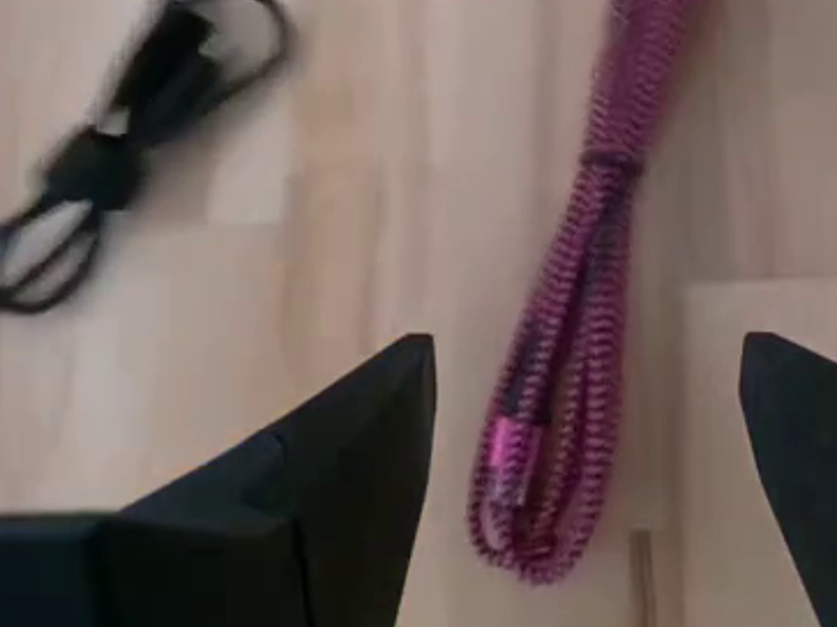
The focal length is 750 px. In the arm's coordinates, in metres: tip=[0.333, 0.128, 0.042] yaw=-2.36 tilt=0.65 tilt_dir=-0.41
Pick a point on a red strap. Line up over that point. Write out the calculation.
Red strap: at (545, 462)
Spot straight below the gripper: (642, 389)
Error right in the image ≈ -0.018 m
Error up in the image ≈ -0.014 m
Image right, in the arm's axes = (cos(yaw), sin(yaw)) = (cos(-2.36), sin(-2.36)) = (-0.710, -0.704)
Image up, in the arm's axes = (-sin(yaw), cos(yaw)) = (0.704, -0.710)
Move = error right × image right + error up × image up = -0.018 × (-0.710, -0.704) + (-0.014) × (0.704, -0.710) = (0.003, 0.023) m
Goal = tip + move = (0.333, 0.128) + (0.003, 0.023) = (0.336, 0.151) m
Length of the move = √(0.003² + 0.023²) = 0.023 m
Lined up before moving (within 0.02 m)? 0.023 ≥ 0.02, so no
